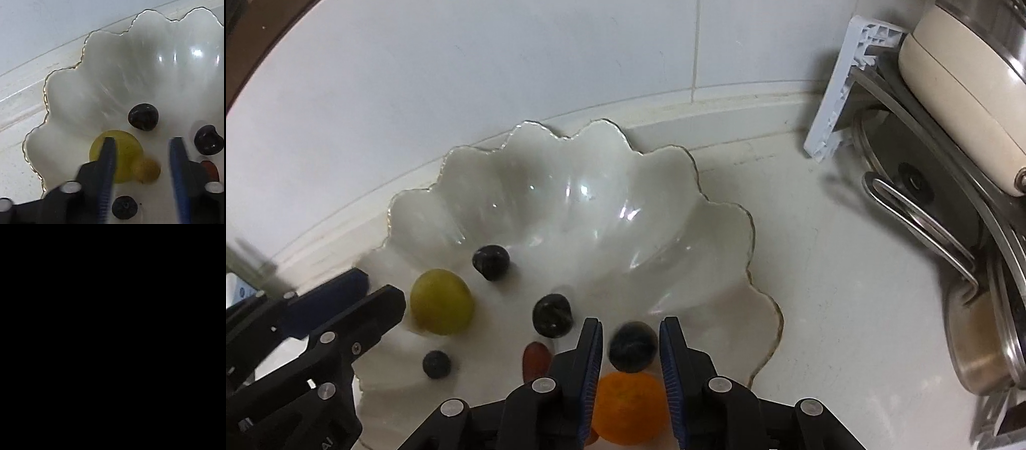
[request] How far back from the lens is the spot at pixel (64,47)?
[reply] 24 cm
[request] How far back from the lens is the small tan fruit at pixel (146,170)?
[reply] 19 cm
[request] How far back from the lens is the spot at pixel (58,90)?
[reply] 21 cm
[request] How far back from the lens is the spot at pixel (1,144)?
[reply] 26 cm
[request] How far back from the lens is the spot at pixel (12,12)?
[reply] 18 cm
[request] How far back from the lens is the spot at pixel (17,216)?
[reply] 7 cm
[request] Hey, which is nearer the camera, the spot at pixel (7,36) or the spot at pixel (160,117)?
[reply] the spot at pixel (7,36)
